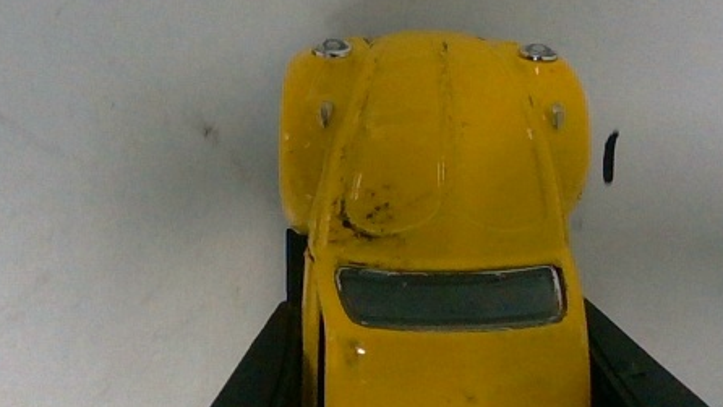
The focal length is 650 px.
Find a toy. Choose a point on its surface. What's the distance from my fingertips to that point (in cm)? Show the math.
Where the fingertips would meet: pixel (399, 319), depth ≈ 10.0 cm
Toy: pixel (436, 146), depth ≈ 8.6 cm
Forward = object depth - fingertip depth = 8.6 - 10.0 = -1.4 cm
Right of the fingertips ≈ 0.4 cm
Down from the fingertips ≈ -2.6 cm
Total distance = √(forward² + right² + down²) = √((-1.4)² + 0.4² + (-2.6)²) = 3.0 cm
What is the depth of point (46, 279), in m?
0.11
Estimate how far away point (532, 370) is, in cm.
7.8
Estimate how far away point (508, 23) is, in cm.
11.9
